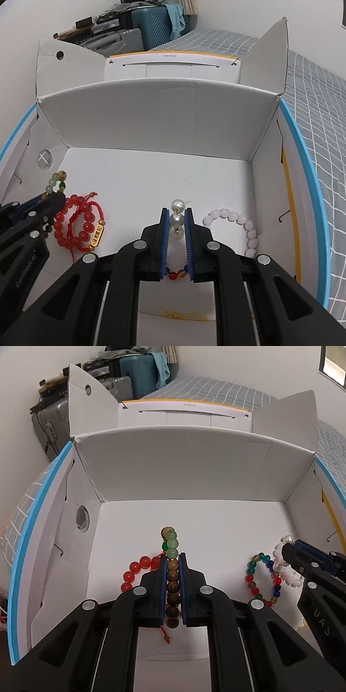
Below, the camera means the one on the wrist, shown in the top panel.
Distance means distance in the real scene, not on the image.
how far between the point at (64, 145) and the point at (271, 114)
33.5 cm
How far away from the viewer does the point at (185, 181) sit?
22.1 cm
Let me know the depth of the point at (64, 145).
25.9 cm
Pick the nearer of the point at (189, 288) and the point at (189, 201).
The point at (189, 288)
